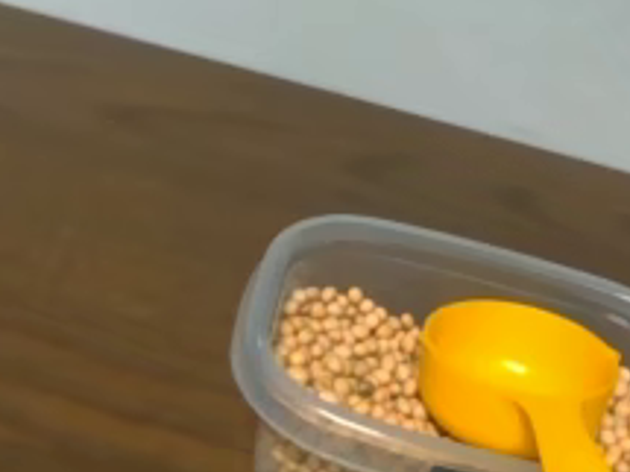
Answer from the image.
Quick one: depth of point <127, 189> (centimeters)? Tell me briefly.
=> 46.7 centimeters, roughly.
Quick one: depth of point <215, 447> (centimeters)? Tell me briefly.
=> 33.3 centimeters, roughly.
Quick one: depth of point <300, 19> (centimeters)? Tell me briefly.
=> 60.2 centimeters, roughly.
